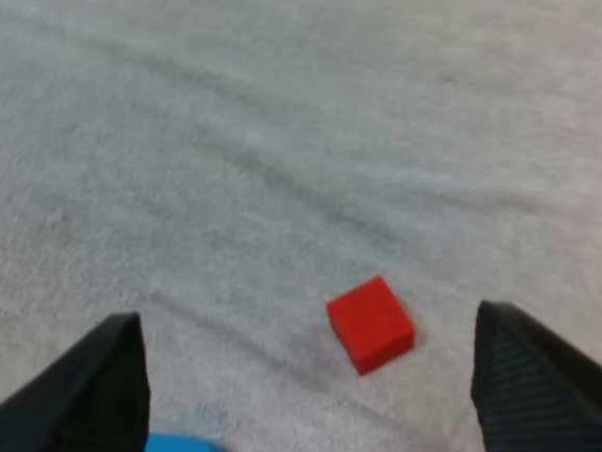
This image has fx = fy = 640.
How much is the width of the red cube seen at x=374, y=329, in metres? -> 0.040 m
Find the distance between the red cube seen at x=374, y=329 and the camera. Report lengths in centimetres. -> 36.4 cm
